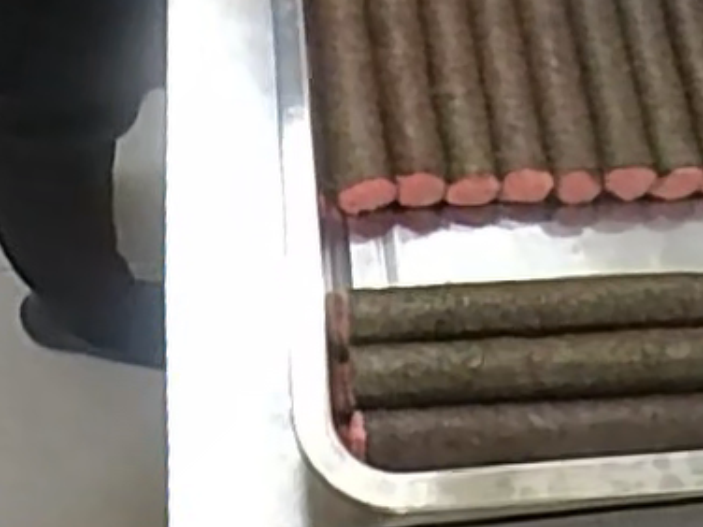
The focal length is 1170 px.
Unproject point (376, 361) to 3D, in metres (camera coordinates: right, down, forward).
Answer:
(0.011, 0.039, 0.474)

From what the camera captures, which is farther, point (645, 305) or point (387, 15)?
point (387, 15)

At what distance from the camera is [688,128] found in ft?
1.812

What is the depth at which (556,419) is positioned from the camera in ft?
1.522

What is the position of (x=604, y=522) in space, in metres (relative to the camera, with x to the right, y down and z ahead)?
(0.102, 0.103, 0.474)

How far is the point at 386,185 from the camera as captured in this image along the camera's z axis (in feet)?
1.755

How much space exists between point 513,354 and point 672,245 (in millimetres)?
142

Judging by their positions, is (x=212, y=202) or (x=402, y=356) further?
(x=212, y=202)

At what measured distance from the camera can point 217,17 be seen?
2.038ft

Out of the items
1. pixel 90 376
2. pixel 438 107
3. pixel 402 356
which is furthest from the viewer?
pixel 90 376

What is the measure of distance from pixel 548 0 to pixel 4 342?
941mm

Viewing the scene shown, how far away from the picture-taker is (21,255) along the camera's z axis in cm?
125.8

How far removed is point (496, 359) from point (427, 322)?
0.035 meters

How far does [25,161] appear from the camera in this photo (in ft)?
3.794

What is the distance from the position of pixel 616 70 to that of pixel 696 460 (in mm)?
216

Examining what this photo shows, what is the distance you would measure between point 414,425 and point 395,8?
0.221 metres

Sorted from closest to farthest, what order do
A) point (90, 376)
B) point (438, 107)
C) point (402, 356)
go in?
point (402, 356) < point (438, 107) < point (90, 376)

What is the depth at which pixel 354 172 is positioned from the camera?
0.529 metres

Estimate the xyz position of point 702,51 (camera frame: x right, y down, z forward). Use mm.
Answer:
(177, -107, 578)

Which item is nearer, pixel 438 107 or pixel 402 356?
pixel 402 356

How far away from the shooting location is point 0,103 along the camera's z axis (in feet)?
3.287

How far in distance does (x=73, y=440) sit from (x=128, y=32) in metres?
0.528

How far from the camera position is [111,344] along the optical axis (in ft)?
4.379
